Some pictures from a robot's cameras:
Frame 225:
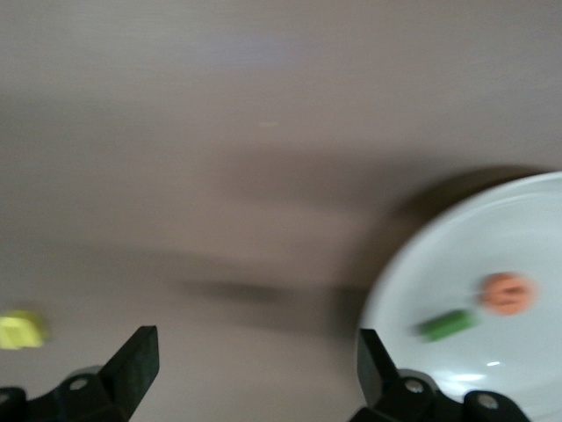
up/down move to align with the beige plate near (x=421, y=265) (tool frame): up: 0.026m
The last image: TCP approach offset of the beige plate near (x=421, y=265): 0.032m
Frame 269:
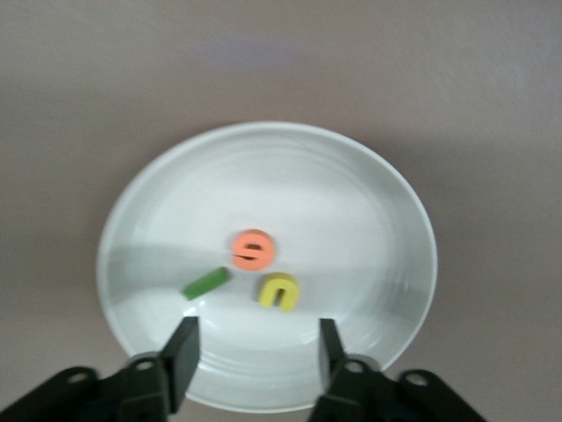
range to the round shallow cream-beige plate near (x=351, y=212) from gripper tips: 0.090m
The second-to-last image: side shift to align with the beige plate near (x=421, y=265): right: 0.090m
